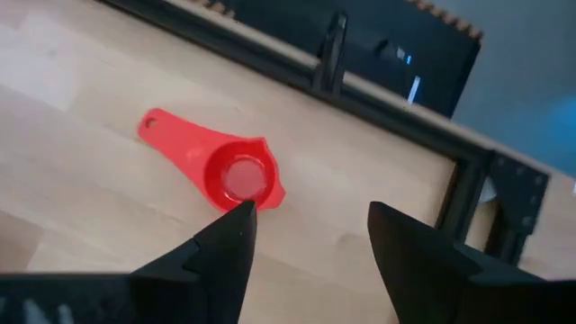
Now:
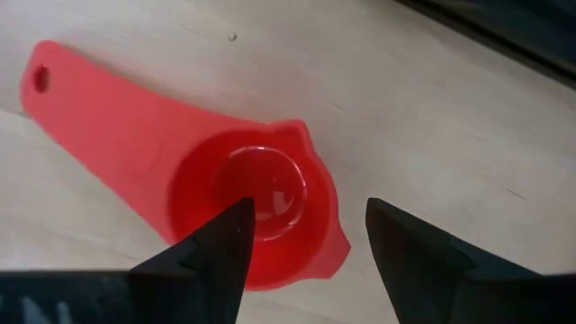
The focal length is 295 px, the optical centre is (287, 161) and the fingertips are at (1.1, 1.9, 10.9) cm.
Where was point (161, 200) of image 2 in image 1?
[201, 173]
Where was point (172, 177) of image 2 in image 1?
[207, 163]
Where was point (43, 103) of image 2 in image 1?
[151, 133]
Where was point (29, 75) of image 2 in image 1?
[143, 121]
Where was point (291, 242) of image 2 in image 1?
[257, 195]
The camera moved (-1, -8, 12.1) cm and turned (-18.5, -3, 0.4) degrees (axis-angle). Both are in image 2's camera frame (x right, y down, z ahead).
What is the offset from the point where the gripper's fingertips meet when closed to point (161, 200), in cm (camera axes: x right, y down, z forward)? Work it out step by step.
Match in image 1: (201, 173)
Lens distortion: small
With the camera's turn undone = (201, 173) rotated by (18.5, 3, -0.4) degrees = (214, 77)
Disparity in y = 77 - 200 = -123 px
Pixels from centre = 77 - 161 = -84 px
Depth = (focal length * move down - pixels from centre * move ahead) / disparity = (295 * (-8) - (-84) * 12.1) / (-123) = (-2360 - (-1016.4)) / (-123) = -1343.6 / (-123) = 10.9 cm
Right of the camera = (x - centre x) * depth / focal length = (161 - 287) * 10.9 / 295 = -4.7 cm
Down from the camera = (y - centre y) * depth / focal length = (200 - 161) * 10.9 / 295 = 1.4 cm
Offset = (right, down, depth) - fingertips = (-4.7, 1.4, 10.9) - (1.1, 1.9, 10.9) = (-5.8, -0.5, 0.0) cm
Is that point where the fingertips would close? no
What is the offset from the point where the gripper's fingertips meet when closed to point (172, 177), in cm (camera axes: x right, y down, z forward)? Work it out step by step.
Match in image 1: (207, 163)
Lens distortion: small
With the camera's turn undone = (207, 163) rotated by (18.5, 3, -0.4) degrees = (220, 66)
Disparity in y = 66 - 177 = -111 px
Pixels from centre = 66 - 161 = -95 px
Depth = (focal length * move down - pixels from centre * move ahead) / disparity = (295 * (-8) - (-95) * 12.1) / (-111) = (-2360 - (-1149.5)) / (-111) = -1210.5 / (-111) = 10.9 cm
Right of the camera = (x - centre x) * depth / focal length = (172 - 287) * 10.9 / 295 = -4.2 cm
Down from the camera = (y - centre y) * depth / focal length = (177 - 161) * 10.9 / 295 = 0.6 cm
Offset = (right, down, depth) - fingertips = (-4.2, 0.6, 10.9) - (1.1, 1.9, 10.9) = (-5.3, -1.3, 0.0) cm
Is that point where the fingertips would close? no
